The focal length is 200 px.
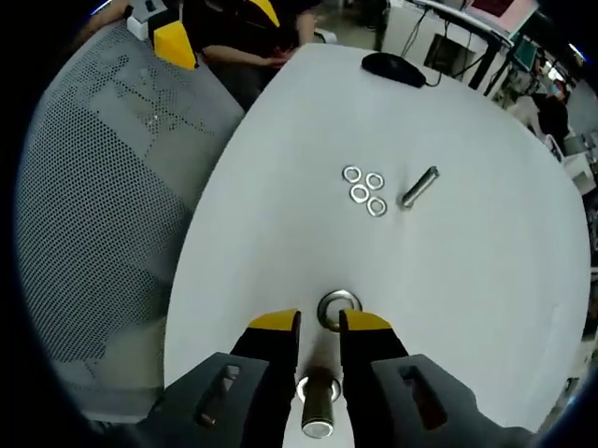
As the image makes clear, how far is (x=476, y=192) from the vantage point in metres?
0.180

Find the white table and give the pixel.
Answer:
[486,280]

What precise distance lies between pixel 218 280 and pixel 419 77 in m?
0.411

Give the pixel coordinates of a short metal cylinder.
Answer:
[316,409]

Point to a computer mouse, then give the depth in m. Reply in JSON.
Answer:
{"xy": [395, 66], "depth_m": 0.231}

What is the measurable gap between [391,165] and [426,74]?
0.974 feet

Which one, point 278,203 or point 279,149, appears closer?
point 278,203

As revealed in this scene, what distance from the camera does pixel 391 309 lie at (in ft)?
0.483

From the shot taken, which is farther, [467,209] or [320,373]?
[467,209]

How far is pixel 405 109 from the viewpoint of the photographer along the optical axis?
222mm

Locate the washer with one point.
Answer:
(338, 309)

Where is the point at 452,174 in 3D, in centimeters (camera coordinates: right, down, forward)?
(16.7, -5.9, 18.8)

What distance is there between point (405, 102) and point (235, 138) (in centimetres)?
24.2

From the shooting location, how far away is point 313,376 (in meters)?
0.126

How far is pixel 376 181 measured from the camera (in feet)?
0.609

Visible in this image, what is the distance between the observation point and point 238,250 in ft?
0.550

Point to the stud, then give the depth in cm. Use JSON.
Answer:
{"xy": [418, 187], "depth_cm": 14.3}

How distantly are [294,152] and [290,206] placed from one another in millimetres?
63

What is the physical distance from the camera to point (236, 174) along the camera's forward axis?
19.3cm

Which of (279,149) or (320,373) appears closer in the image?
(320,373)

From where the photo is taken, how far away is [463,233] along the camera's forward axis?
165mm

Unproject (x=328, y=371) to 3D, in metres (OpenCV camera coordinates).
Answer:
(0.013, 0.125, 0.132)
